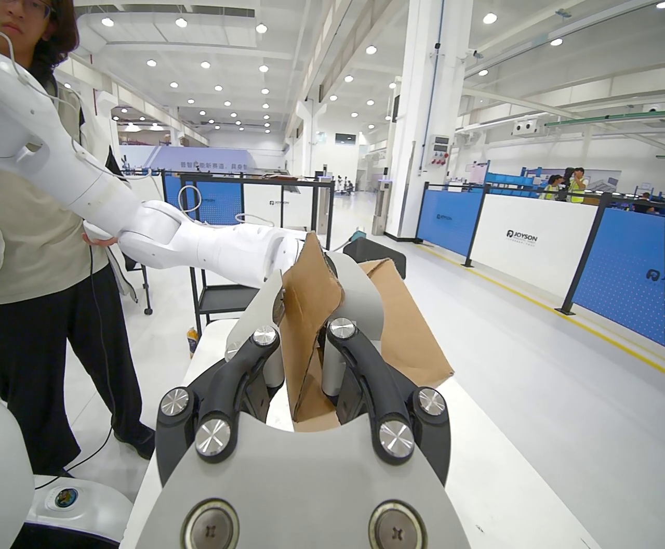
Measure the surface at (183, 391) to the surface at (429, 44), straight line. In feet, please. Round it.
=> 14
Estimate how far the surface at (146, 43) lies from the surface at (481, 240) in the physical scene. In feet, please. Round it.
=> 21
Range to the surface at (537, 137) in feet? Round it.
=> 12
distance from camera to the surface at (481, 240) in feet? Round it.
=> 10
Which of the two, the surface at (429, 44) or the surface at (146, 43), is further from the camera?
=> surface at (146, 43)
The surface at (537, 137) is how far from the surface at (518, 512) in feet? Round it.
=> 17
